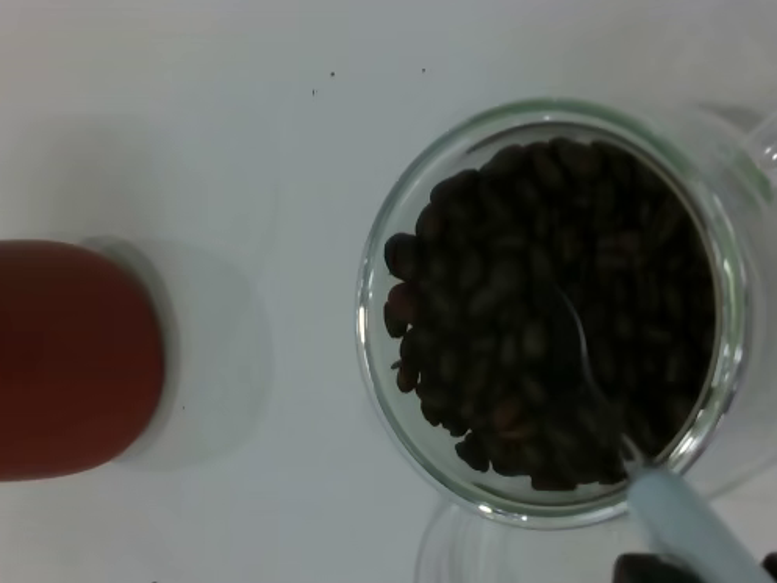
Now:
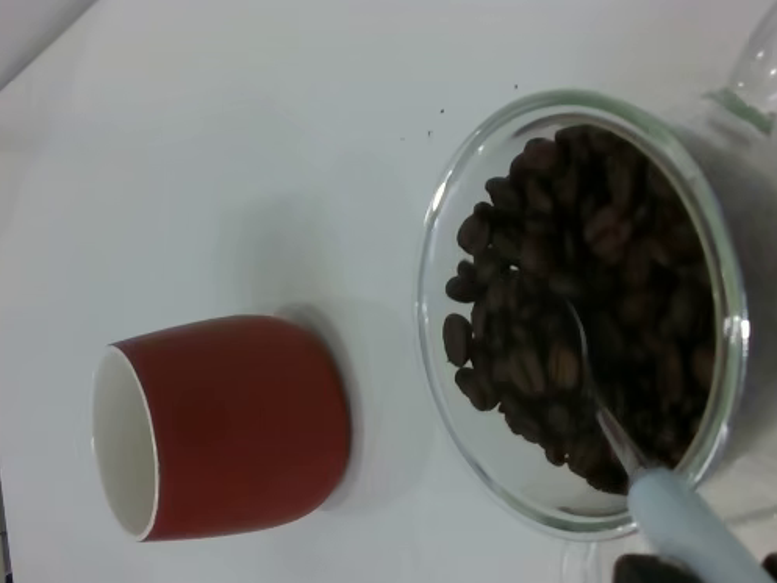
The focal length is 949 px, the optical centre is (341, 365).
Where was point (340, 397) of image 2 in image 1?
[156, 347]
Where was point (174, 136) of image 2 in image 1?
out of view
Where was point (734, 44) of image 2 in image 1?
[661, 81]
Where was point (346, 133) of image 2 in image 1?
[207, 70]
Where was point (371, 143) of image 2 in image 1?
[238, 86]
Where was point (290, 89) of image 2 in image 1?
[140, 6]
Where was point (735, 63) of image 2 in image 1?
[659, 99]
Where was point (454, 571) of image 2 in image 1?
[265, 537]
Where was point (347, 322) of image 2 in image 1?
[176, 269]
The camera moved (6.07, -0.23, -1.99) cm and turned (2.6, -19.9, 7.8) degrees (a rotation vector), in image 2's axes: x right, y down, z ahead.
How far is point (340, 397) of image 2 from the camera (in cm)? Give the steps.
In image 1: (156, 347)
Lens distortion: small
Corrected for the turn = (156, 347) rotated by (-2.6, 19.9, -7.8) degrees = (490, 393)
Shift in x = 490 - 340 = 150 px
Pixels from centre = 490 - 341 = 149 px
Depth = (focal length * move right - pixels from centre * move ahead) / shift = (949 * 6.07 - 149 * (-1.99)) / 150 = (5760.43 - (-296.51)) / 150 = 6056.94 / 150 = 40.4 cm
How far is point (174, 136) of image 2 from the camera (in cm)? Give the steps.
In image 1: out of view, so can't triangulate
Depth by eye: about 52.5 cm
